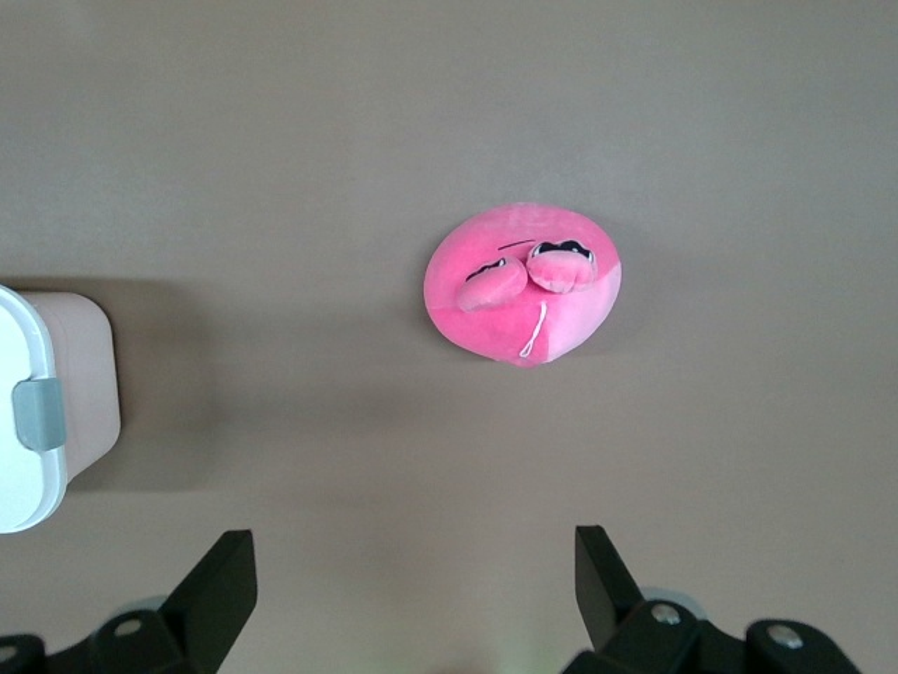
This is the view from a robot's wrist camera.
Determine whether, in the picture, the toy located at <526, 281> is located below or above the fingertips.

Above

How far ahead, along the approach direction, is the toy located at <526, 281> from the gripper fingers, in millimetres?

Approx. 282 mm

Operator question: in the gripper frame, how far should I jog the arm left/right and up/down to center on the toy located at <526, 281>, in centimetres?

Right 7.3 cm, then up 7.4 cm

